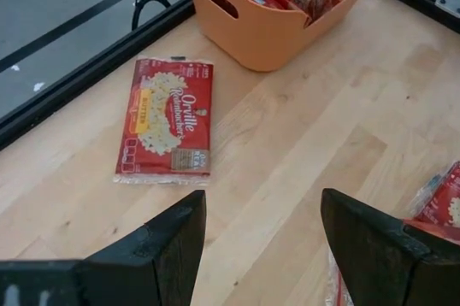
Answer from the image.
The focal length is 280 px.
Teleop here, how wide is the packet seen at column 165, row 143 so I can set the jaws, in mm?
approximately 102 millimeters
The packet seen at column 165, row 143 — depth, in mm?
approximately 322 millimeters
